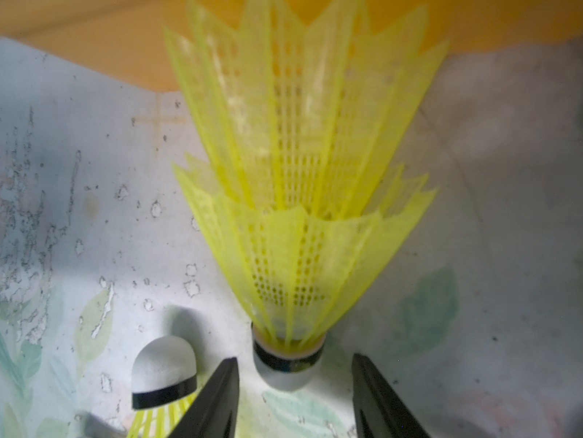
**How far off is the spot at 34,397 from the spot at 40,353 (mm)?**
~36 mm

**What is the depth value of the spot at 481,383 (mm)?**
~85 mm

**What is the depth value of the spot at 34,397 (mm)?**
~169 mm

**For this image, is the camera closer to the spot at 440,287 or not, when compared with the spot at 104,393?**
Yes

**Guess how far the spot at 40,353 is from the lens. Use mm.**
~162 mm

**What's the camera's distance to the spot at 7,410 (mm)?**
~182 mm

**Can you measure the spot at 481,383 to the spot at 7,410 (mm)?**
~313 mm

**Measure the spot at 104,393 to the spot at 25,379, straight line. Use mm.**
~80 mm

